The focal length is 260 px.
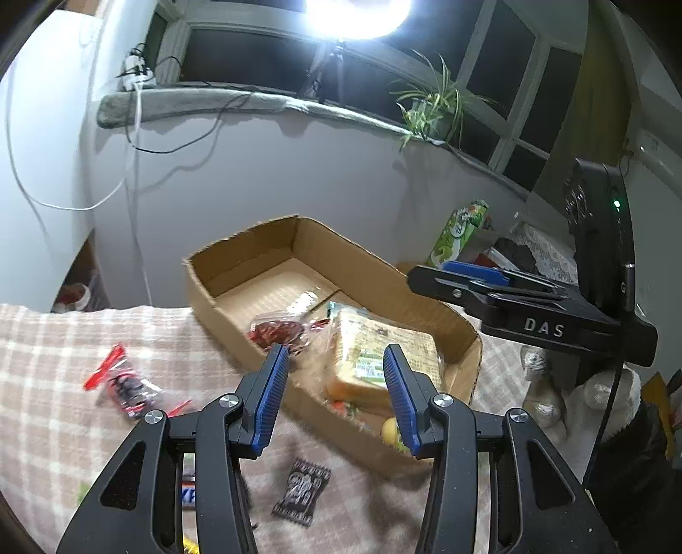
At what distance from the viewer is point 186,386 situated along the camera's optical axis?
0.179m

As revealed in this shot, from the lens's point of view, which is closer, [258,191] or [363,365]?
[363,365]

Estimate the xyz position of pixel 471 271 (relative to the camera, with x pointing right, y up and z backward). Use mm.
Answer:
(114, 10, -201)

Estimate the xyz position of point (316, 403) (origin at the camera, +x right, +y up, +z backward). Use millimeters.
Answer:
(-12, -74, -151)

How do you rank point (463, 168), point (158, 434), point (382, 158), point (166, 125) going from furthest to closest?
point (463, 168) → point (382, 158) → point (166, 125) → point (158, 434)

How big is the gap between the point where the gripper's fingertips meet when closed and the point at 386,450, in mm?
77

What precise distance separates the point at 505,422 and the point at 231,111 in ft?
1.982

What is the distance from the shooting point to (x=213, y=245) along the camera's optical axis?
22.8 centimetres

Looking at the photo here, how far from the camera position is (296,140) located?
1.720 feet

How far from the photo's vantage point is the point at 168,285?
0.636 meters

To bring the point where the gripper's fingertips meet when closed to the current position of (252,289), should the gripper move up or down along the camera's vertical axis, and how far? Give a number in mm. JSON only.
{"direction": "up", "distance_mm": 29}

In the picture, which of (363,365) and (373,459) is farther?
(363,365)

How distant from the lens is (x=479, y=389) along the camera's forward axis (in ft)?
0.866

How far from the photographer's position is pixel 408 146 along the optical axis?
2.044ft

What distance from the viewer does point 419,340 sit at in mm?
242

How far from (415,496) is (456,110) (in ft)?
2.617

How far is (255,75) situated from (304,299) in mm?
1239

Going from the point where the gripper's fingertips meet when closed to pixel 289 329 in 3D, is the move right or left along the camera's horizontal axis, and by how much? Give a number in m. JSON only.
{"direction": "left", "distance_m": 0.038}

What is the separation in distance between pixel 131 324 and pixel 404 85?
2.747ft

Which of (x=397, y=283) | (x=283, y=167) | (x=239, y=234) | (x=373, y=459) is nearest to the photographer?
(x=373, y=459)

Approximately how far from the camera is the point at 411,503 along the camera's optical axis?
0.152 metres

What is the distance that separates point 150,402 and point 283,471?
0.362 feet

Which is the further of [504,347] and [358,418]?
[504,347]

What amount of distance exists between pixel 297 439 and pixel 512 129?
7.869 ft

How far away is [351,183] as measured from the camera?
64.9 cm

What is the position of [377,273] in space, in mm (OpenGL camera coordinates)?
(47, 12, -294)

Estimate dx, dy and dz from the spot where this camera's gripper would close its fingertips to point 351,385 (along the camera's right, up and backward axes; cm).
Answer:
(1.2, -4.4, -6.2)
